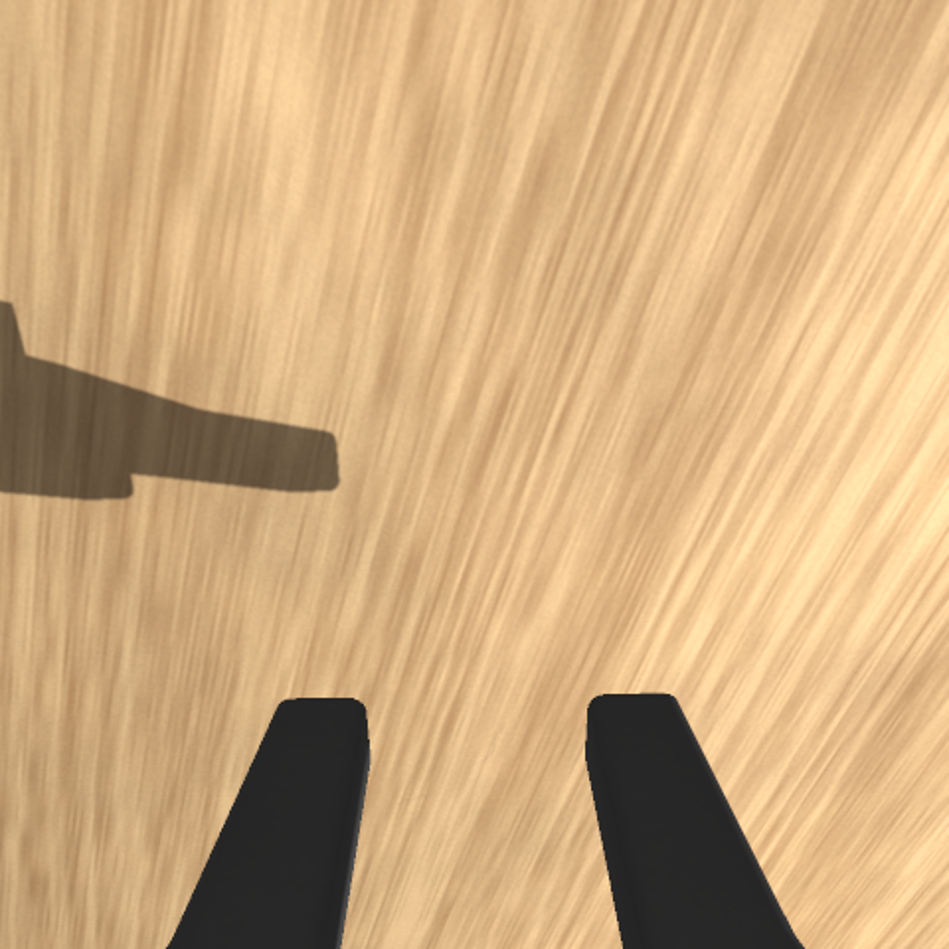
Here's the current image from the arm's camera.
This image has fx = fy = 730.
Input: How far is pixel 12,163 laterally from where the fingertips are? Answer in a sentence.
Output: The left/right displacement of pixel 12,163 relative to the tool tip is 67 millimeters left.
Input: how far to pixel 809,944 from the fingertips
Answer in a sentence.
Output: Measured from the fingertips, pixel 809,944 is 168 millimeters away.
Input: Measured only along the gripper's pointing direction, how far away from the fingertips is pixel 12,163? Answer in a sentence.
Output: Depth-wise, along the approach, pixel 12,163 lies in front of the fingers by 54 millimeters.
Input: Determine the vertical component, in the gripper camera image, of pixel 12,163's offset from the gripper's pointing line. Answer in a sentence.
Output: The gripper's vertical error to pixel 12,163, expressed in its own frame, is 55 millimeters up.
